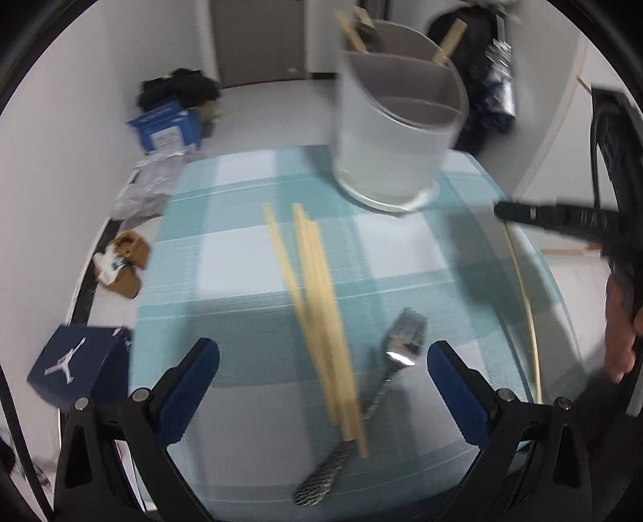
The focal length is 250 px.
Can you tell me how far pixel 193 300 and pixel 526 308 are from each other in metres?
0.300

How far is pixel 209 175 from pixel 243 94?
199.0 centimetres

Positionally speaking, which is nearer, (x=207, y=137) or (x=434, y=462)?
(x=434, y=462)

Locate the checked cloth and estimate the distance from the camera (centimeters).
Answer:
[241, 249], 20.7 centimeters

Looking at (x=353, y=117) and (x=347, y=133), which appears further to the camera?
(x=347, y=133)

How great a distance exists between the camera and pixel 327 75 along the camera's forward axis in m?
1.794

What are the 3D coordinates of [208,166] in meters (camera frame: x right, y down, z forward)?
(-0.145, -0.139, 0.274)

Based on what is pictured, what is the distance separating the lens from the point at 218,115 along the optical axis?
1298mm

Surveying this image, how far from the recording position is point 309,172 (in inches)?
10.39

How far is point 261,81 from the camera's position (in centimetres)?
178.5

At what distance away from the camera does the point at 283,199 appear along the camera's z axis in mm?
240

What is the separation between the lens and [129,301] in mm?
613

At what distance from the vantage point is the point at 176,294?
0.596 feet

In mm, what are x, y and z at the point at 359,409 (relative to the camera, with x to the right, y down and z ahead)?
(24, 87, 140)

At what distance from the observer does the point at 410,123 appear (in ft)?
0.475

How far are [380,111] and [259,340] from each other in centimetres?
18.5

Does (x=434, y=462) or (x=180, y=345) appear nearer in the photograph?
(x=434, y=462)

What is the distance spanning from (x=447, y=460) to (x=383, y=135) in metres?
0.243

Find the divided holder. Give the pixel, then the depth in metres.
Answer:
[398, 121], 0.146 metres
